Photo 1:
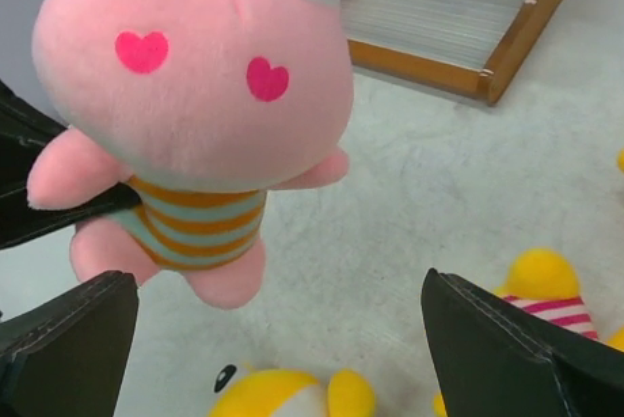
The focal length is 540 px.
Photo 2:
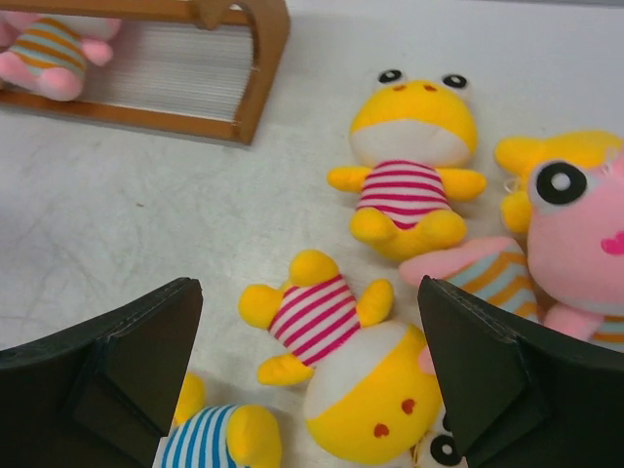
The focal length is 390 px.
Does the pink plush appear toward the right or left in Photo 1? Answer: left
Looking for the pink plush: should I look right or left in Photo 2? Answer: right
